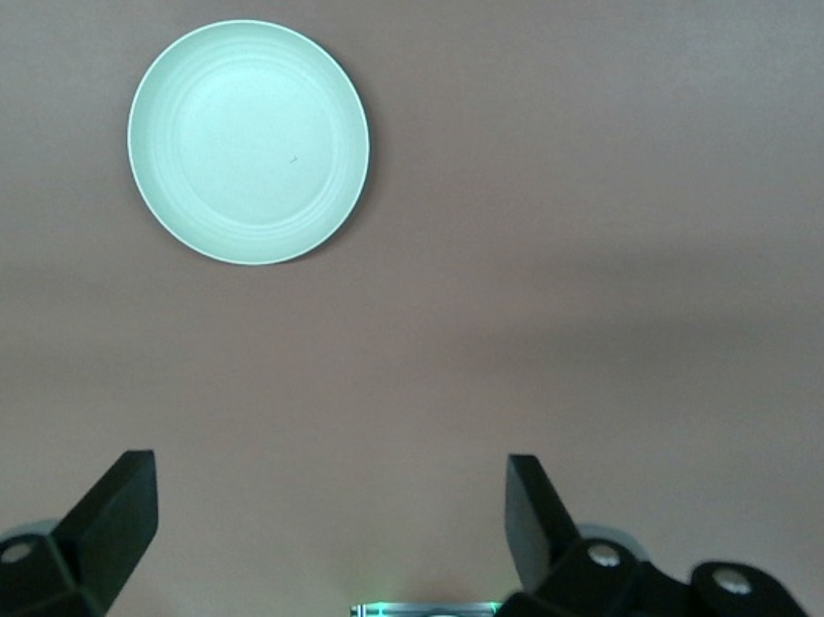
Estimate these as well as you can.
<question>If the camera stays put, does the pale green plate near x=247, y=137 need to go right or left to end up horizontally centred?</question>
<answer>right</answer>
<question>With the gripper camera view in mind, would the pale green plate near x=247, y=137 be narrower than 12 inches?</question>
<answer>Yes</answer>
